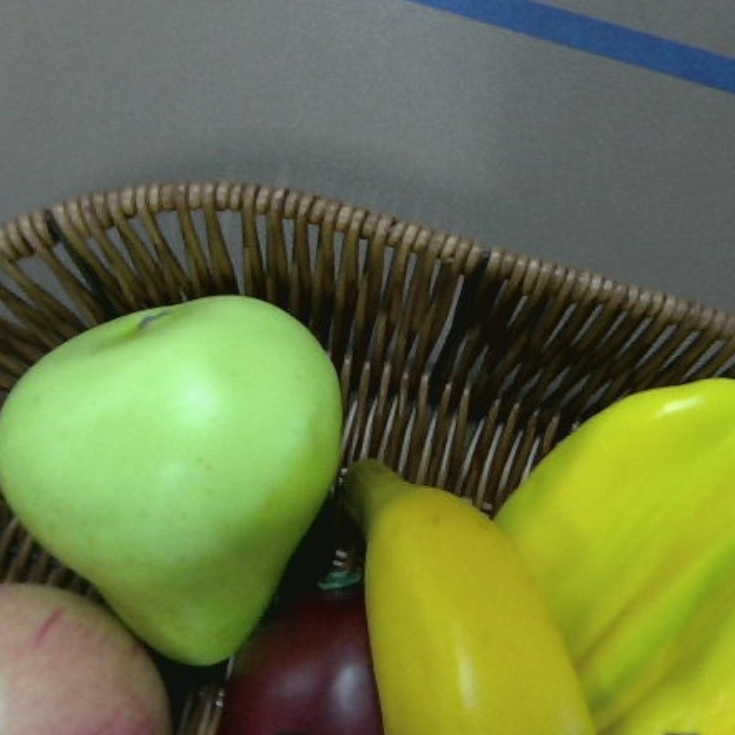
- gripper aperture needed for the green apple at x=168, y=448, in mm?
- 71 millimeters.
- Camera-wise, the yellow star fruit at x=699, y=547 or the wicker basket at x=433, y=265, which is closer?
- The yellow star fruit.
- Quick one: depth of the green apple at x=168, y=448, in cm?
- 15.1 centimeters.
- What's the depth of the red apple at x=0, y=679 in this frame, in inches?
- 5.9 inches.
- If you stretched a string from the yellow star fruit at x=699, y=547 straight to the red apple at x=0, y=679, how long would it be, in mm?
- 140 millimeters.
